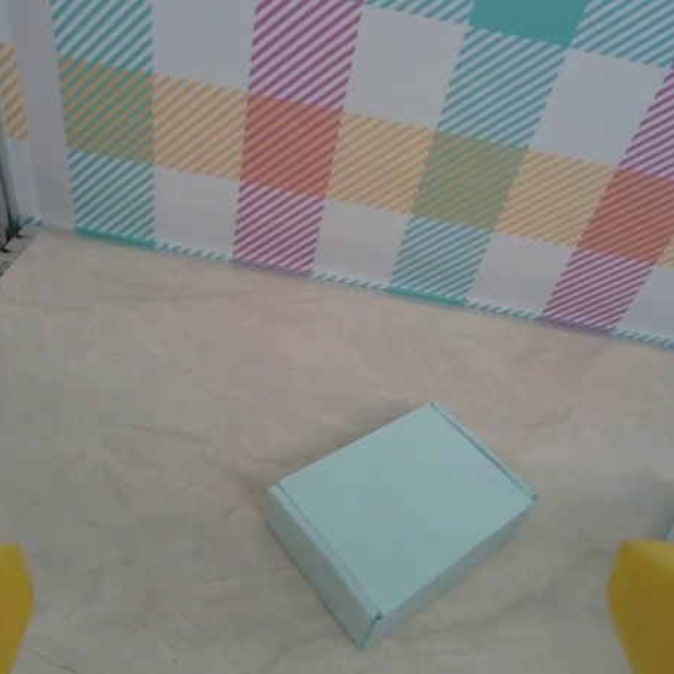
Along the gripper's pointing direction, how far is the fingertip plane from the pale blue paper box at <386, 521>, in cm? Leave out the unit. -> 20.7
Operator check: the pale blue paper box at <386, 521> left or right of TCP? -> right
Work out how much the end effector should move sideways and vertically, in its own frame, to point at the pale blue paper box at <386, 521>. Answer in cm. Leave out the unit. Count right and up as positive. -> [4.4, -17.6]
